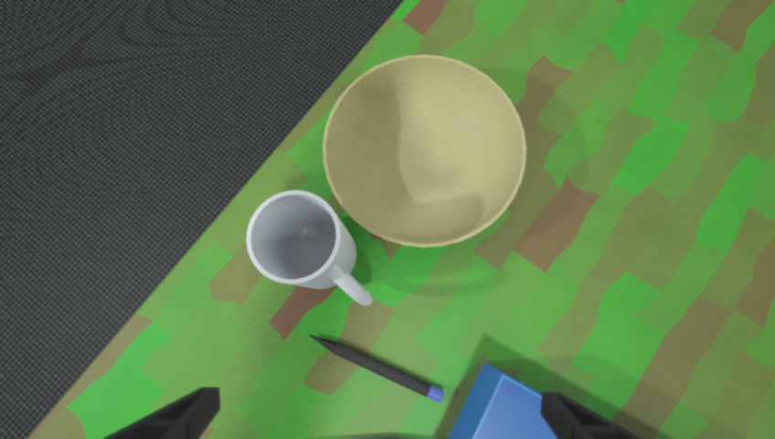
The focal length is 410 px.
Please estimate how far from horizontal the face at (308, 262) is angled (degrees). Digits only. 0
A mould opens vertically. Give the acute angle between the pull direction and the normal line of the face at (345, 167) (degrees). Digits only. 49
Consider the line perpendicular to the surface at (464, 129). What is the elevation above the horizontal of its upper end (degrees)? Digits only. 59
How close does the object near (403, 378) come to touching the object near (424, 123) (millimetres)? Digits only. 107
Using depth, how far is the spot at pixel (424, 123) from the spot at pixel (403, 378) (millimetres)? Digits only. 249
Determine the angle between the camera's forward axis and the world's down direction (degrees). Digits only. 12
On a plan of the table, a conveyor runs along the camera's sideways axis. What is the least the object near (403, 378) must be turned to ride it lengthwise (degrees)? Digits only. 24
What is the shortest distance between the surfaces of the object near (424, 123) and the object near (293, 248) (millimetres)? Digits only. 9
